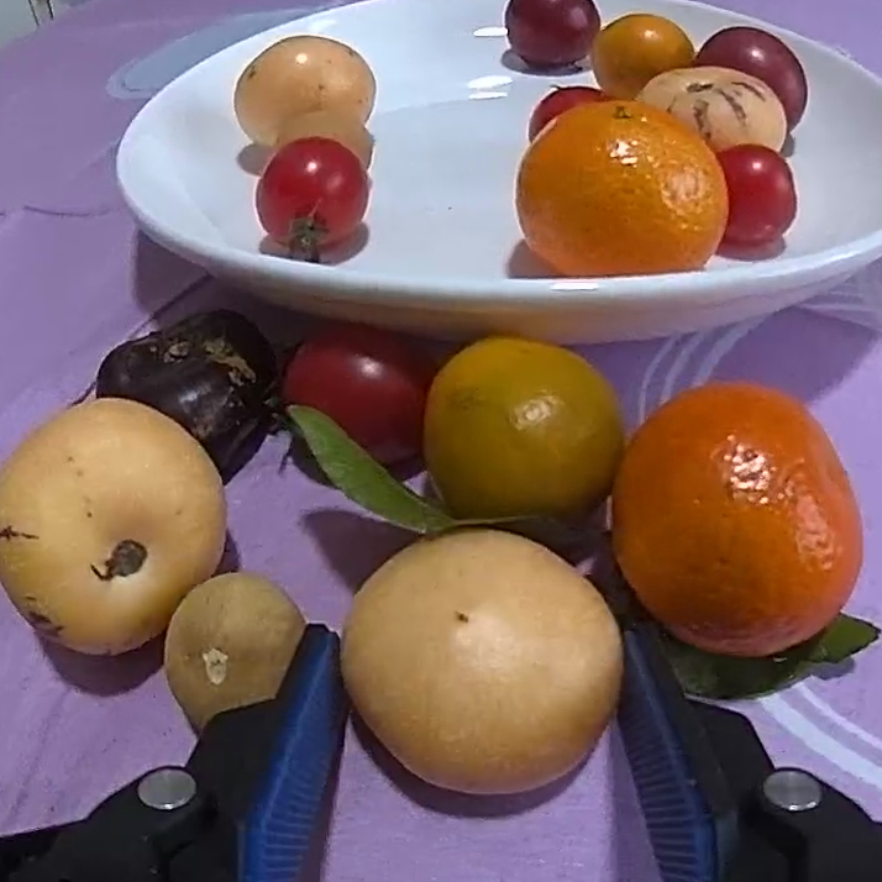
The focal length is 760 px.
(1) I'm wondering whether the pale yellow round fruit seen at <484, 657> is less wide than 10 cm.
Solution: yes
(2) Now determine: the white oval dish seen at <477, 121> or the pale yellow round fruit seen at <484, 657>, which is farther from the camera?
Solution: Looks like the white oval dish.
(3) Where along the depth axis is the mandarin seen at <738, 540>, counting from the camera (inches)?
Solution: Roughly 4.3 in.
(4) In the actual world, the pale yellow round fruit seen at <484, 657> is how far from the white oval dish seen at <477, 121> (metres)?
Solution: About 0.220 m apart.
